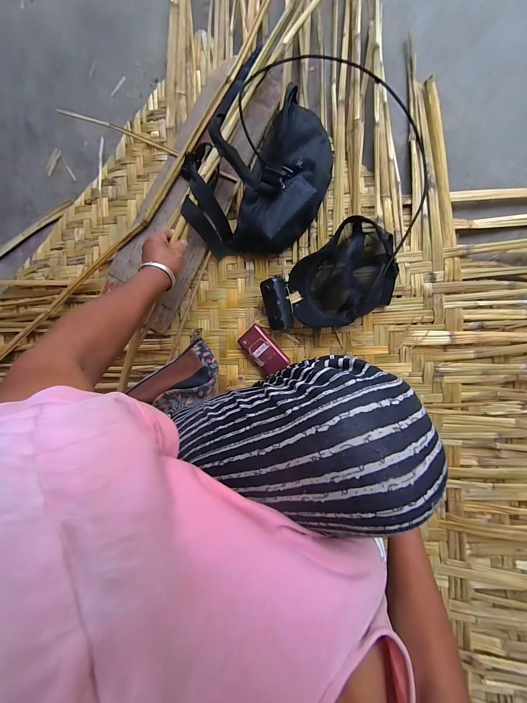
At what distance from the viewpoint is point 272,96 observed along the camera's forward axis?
0.534m

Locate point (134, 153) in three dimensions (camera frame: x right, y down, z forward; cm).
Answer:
(-28.7, -44.1, 58.4)

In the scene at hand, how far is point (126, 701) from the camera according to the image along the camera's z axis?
81 mm

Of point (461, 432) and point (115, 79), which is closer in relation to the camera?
point (461, 432)

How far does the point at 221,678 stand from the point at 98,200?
77.5 cm

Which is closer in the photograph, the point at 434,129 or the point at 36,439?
the point at 36,439

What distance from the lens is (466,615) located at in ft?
1.713

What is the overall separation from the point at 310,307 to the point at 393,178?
0.989ft

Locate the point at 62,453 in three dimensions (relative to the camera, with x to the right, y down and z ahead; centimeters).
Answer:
(-10.7, 5.4, 14.0)

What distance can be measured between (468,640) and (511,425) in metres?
0.446

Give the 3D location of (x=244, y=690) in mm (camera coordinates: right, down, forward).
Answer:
(-8, 137, 106)

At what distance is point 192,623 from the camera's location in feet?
0.367

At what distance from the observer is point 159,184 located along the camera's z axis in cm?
54.5

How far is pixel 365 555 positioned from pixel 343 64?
0.822 m

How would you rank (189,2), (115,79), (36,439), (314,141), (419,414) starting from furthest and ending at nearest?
1. (115,79)
2. (189,2)
3. (314,141)
4. (419,414)
5. (36,439)

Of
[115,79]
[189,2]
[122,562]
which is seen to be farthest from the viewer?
[115,79]

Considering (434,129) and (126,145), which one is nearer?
(434,129)

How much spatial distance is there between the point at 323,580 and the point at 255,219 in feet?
1.700

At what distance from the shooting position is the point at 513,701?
0.530m

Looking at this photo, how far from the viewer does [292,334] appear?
1.836ft

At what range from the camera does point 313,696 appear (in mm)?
123

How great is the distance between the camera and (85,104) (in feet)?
2.056

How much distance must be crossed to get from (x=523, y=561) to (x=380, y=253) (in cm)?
68.7
